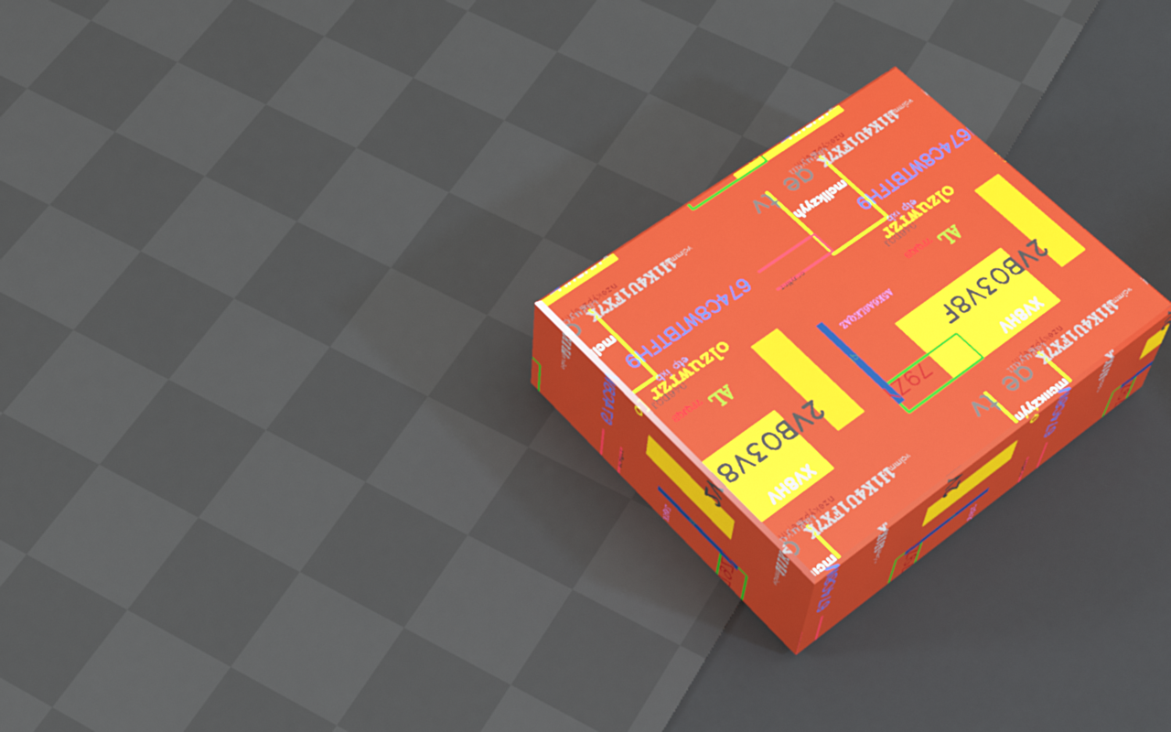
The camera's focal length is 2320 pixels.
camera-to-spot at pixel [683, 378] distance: 0.400 m
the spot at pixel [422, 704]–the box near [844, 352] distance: 0.095 m
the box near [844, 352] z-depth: 0.405 m
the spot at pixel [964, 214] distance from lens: 0.423 m
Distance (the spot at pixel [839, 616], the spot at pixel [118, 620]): 0.125 m
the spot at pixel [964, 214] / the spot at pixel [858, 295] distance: 0.028 m
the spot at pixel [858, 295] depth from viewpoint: 0.412 m
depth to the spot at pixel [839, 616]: 0.403 m
